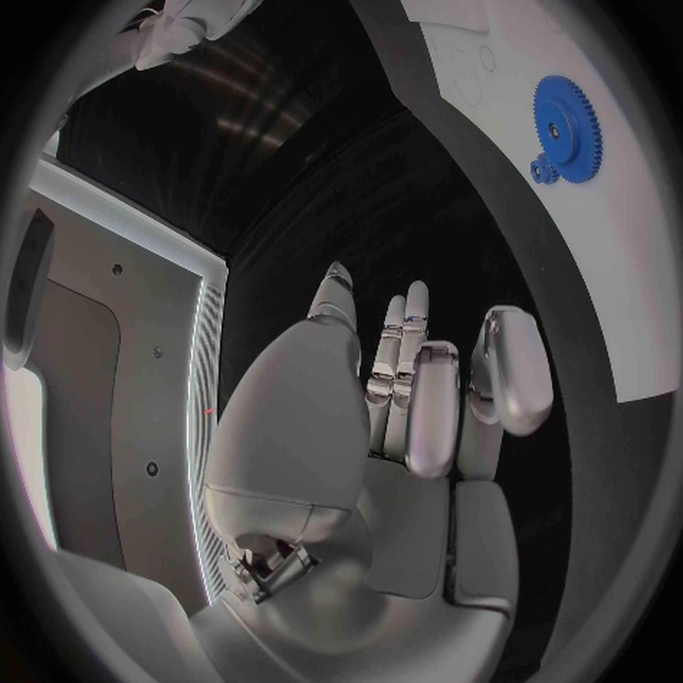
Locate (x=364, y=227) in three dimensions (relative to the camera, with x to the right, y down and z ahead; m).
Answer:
(0.079, -0.317, 0.642)

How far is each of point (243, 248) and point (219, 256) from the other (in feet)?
1.08

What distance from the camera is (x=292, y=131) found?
80.4 centimetres

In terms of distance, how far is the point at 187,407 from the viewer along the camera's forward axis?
1.06 m

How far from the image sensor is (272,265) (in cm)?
97.4

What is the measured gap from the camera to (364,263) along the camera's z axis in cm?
61.8

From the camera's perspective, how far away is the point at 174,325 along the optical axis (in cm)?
109.0

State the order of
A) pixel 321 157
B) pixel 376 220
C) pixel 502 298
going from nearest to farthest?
1. pixel 502 298
2. pixel 376 220
3. pixel 321 157

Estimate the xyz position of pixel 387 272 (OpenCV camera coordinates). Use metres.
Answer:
(0.136, -0.165, 0.563)

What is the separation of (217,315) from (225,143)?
0.96 m

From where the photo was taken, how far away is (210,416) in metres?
1.13

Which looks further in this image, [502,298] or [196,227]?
[196,227]

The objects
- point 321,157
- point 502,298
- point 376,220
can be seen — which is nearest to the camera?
point 502,298

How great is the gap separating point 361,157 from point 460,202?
1.612 feet

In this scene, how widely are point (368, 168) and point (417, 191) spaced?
264mm

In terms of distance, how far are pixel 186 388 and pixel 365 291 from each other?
4.239 feet

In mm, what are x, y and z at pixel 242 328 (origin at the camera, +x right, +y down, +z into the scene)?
(-583, -62, 1074)

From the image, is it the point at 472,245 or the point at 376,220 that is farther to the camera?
the point at 376,220

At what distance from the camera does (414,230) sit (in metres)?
0.53

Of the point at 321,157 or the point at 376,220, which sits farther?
the point at 321,157

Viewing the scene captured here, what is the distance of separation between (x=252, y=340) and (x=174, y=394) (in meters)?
0.70

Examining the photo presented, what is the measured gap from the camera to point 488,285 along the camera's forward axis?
384 mm

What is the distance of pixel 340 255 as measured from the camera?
0.69m
